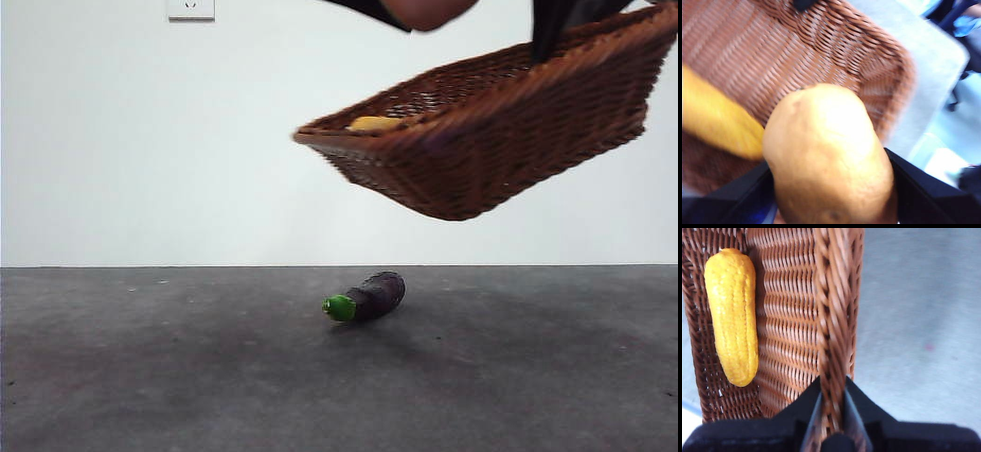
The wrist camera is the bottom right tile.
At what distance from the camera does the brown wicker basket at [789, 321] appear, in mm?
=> The depth is 194 millimeters.
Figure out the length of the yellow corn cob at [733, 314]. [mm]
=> Around 142 millimeters, longest side.
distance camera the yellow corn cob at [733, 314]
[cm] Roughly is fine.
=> Looks like 21 centimeters.
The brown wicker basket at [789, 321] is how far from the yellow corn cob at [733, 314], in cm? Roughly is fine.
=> Approximately 6 centimeters.
